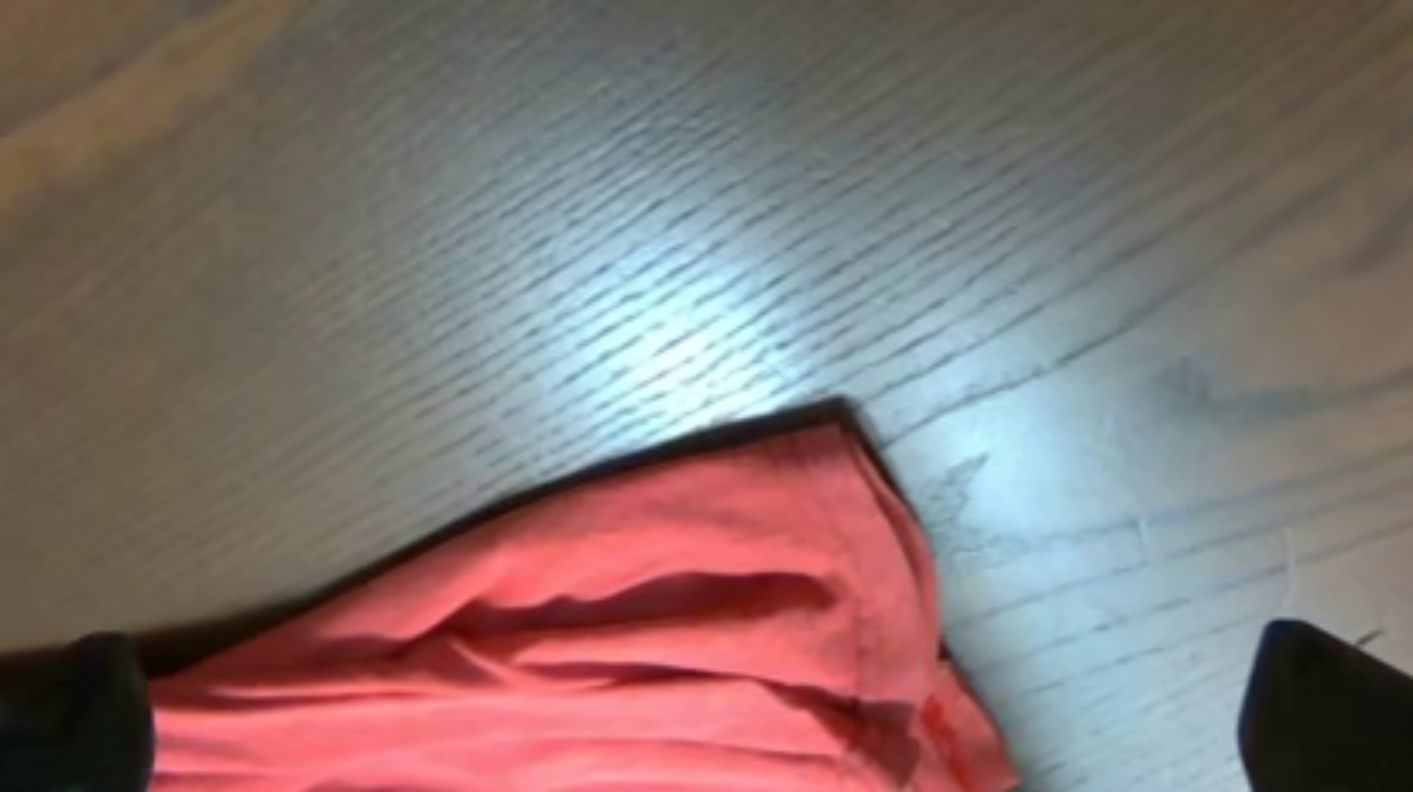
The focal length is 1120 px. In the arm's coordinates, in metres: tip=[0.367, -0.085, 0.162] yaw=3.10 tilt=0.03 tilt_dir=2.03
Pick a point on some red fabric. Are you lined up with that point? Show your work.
Red fabric: at (622, 721)
Spot straight below the gripper: (678, 123)
Gap right in the image ≈ -0.016 m
Gap up in the image ≈ -0.185 m
Image right, in the arm's axes = (cos(yaw), sin(yaw)) = (cos(3.10), sin(3.10)) = (-0.999, 0.042)
Image up, in the arm's axes = (-sin(yaw), cos(yaw)) = (-0.042, -0.999)
Move = gap right * image right + gap up * image up = -0.016 * (-0.999, 0.042) + (-0.185) * (-0.042, -0.999) = (0.024, 0.184) m
Target = tip + move = (0.367, -0.085) + (0.024, 0.184) = (0.391, 0.099) m
Length of the move = sqrt(0.024^2 + 0.184^2) = 0.186 m
Lined up (within 0.02 m)? 0.186 >= 0.02, so no
